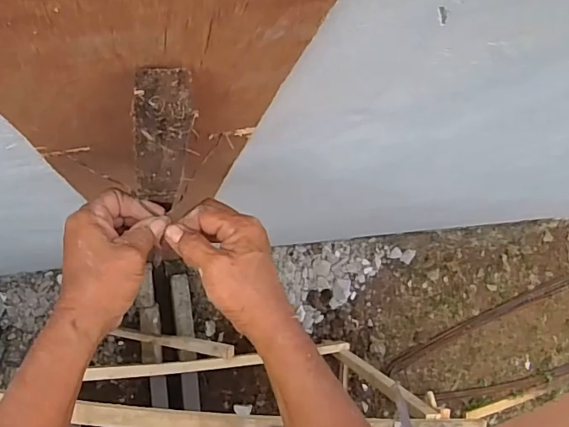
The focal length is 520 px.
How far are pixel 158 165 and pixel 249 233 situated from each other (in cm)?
11.9

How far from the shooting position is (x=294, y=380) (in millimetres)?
408

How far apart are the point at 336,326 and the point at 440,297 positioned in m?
0.674

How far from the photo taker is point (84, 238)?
15.22 inches

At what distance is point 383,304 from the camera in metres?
2.733

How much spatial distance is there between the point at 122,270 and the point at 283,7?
0.236 m

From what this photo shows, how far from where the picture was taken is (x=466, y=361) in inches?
110.24

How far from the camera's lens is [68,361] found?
1.134 ft

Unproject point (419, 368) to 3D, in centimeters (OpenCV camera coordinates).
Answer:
(79.6, 82.8, 277.5)

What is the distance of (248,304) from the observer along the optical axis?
423mm

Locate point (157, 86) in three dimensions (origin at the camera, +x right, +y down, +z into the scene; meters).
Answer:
(-0.070, -0.074, 0.287)

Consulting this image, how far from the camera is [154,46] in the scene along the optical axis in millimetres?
263

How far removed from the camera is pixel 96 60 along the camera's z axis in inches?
10.48

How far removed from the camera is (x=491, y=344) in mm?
2860

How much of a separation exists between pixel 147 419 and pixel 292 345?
0.874 metres

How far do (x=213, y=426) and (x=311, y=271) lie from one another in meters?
1.463

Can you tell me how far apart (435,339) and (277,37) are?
2763mm

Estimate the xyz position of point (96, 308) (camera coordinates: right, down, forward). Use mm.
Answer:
(-143, 73, 375)
